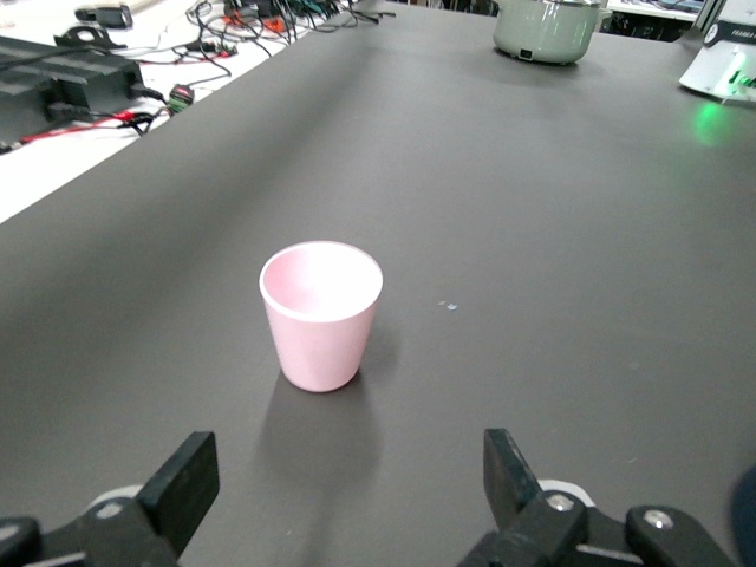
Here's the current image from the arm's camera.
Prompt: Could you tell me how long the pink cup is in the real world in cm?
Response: About 10.0 centimeters.

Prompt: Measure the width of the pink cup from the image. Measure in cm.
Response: About 6.5 centimeters.

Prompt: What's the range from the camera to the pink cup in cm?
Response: About 32.2 centimeters.

